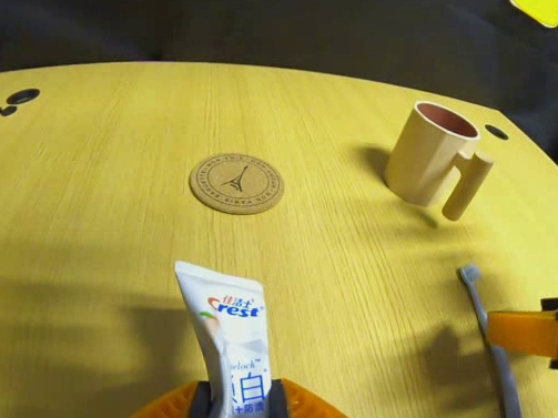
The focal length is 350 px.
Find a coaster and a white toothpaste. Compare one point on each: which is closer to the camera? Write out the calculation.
Coaster: pixel (236, 182), depth ≈ 32.5 cm
White toothpaste: pixel (222, 296), depth ≈ 14.3 cm
Comparison: 14.3 < 32.5
Closer: white toothpaste
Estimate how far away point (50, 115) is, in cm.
37.7
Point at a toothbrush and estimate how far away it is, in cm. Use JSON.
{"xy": [468, 271], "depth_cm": 28.0}
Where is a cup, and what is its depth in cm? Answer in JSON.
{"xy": [438, 138], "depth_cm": 27.8}
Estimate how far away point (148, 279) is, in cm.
24.3
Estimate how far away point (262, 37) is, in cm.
47.7
